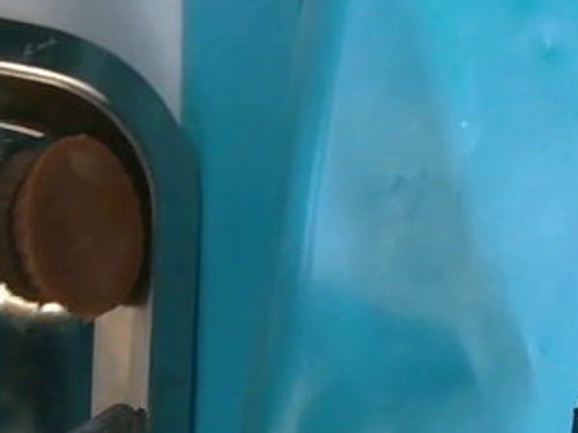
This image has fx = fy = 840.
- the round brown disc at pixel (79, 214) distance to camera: 17.2 cm
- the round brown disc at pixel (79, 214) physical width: 2.6 cm
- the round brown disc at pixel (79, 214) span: 3.7 cm
